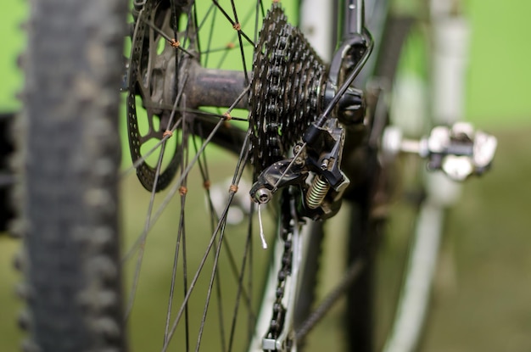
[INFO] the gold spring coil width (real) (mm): 14
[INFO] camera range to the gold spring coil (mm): 942
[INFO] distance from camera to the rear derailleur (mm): 993
